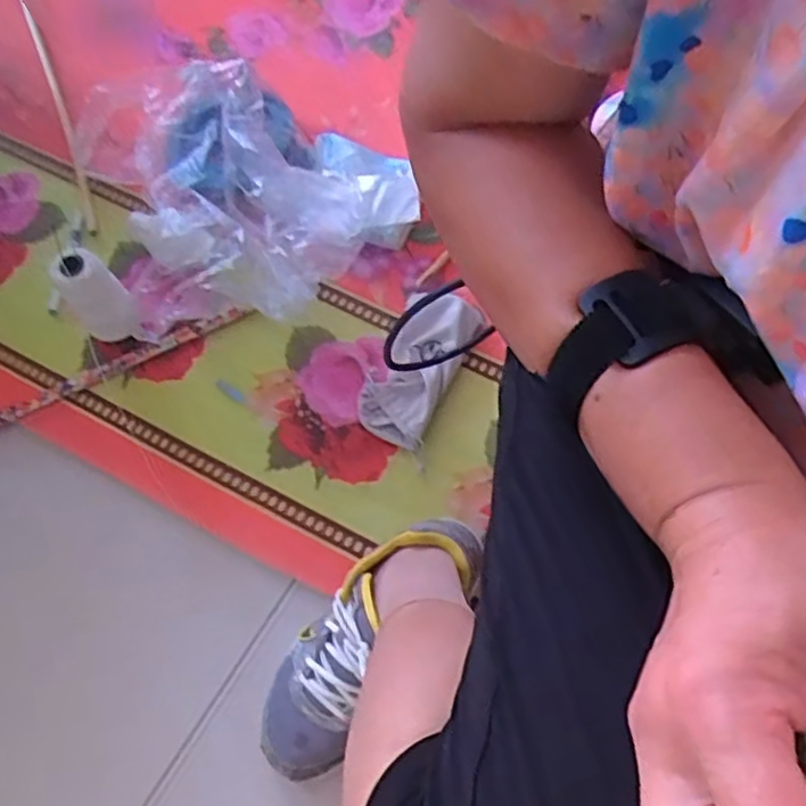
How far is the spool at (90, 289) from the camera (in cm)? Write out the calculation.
Endpoints: (64, 251), (140, 338)
Physical span ~ 11.4 cm
Span in the image = sqrt((140 - 64)**2 + (338 - 251)**2) = 116 px
Focal length ~ 730 px
Depth = focal length * physical span / span in the image = 730 * 11.4 / 116 = 71.7 cm
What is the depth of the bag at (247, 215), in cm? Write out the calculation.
Endpoints: (85, 165), (409, 165)
Physical span ~ 34.5 cm
Span in the image = 409 - 85 = 324 px
Depth = focal length * physical span / span in the image = 730 * 34.5 / 324 = 77.7 cm
